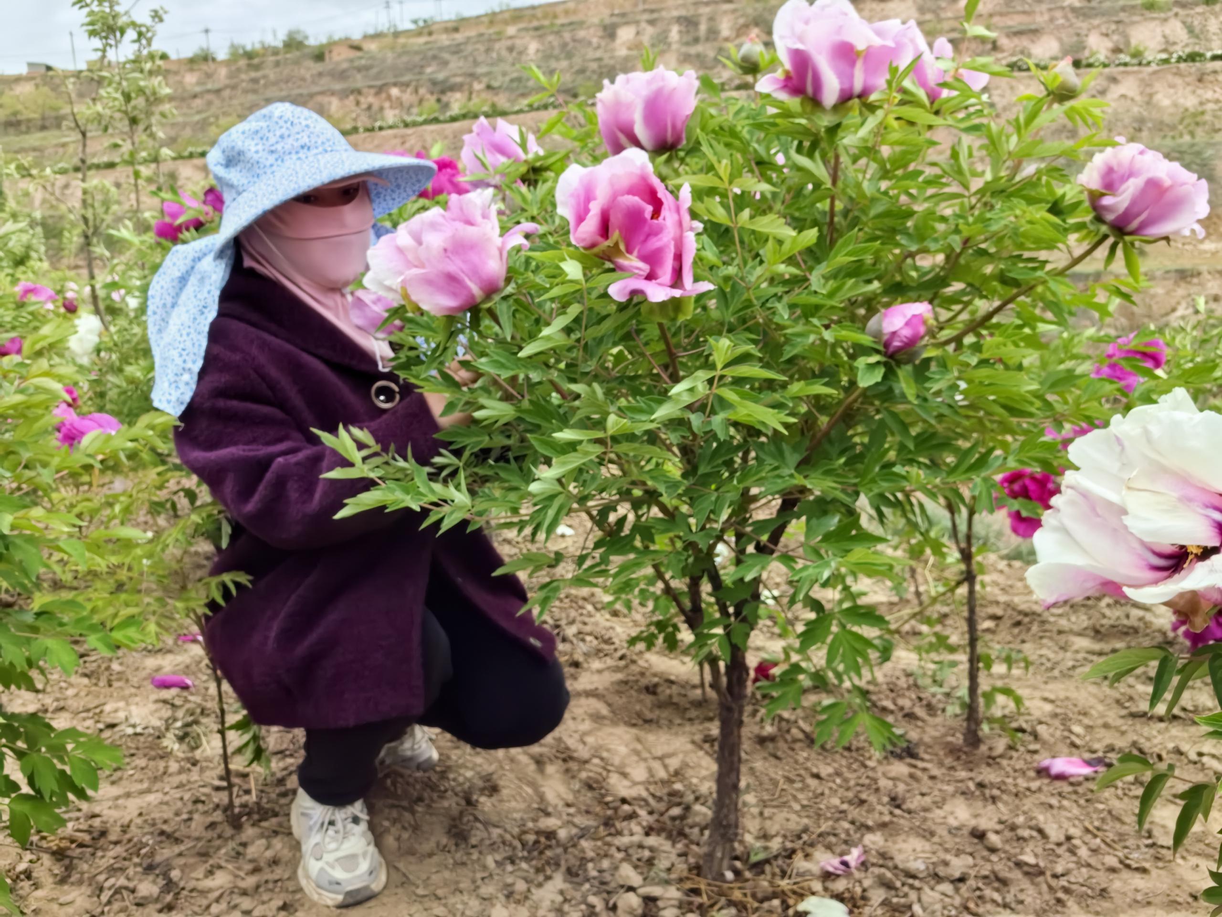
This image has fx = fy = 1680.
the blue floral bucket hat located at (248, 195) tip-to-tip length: 0.4 m.
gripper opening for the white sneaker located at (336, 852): 0.1 m.
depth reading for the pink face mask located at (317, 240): 2.3 m.
